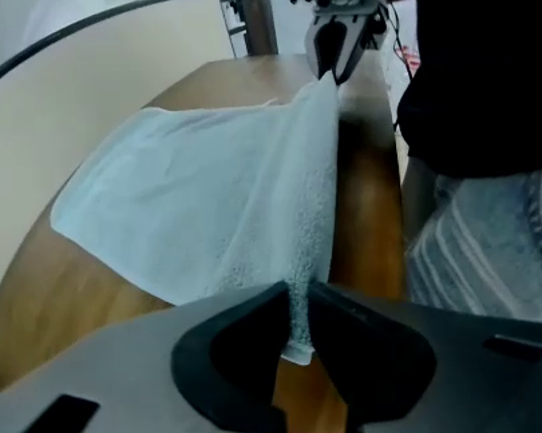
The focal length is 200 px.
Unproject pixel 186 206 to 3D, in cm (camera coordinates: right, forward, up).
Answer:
(-9.5, 22.0, 1.0)

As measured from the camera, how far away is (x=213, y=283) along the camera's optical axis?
16.2cm

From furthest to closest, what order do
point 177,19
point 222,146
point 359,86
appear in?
point 177,19
point 359,86
point 222,146

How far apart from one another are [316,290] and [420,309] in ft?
0.162

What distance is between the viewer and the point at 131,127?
0.367 metres

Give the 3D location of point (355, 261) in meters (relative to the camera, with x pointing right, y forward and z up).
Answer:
(0.069, 0.158, -0.039)

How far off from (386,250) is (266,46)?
1439 mm

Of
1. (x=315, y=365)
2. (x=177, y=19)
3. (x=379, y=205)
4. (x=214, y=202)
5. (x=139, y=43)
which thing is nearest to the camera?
(x=315, y=365)

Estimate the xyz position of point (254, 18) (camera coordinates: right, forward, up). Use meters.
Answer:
(-0.127, 0.841, 1.141)

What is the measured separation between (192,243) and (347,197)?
0.526 ft

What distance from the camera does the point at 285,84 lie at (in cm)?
36.6

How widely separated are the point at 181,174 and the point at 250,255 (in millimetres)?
163

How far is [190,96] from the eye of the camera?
41.6 centimetres

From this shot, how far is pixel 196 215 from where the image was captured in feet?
0.693

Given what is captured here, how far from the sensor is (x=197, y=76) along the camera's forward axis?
0.501m

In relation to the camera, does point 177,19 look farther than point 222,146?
Yes

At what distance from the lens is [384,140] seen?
0.734ft

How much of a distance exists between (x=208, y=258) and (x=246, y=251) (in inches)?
1.83

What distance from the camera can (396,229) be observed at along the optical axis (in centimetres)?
16.3

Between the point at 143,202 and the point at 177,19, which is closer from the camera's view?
the point at 143,202

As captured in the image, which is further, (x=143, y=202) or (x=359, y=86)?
(x=359, y=86)

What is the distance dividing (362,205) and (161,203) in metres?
0.226

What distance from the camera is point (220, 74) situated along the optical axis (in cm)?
47.6
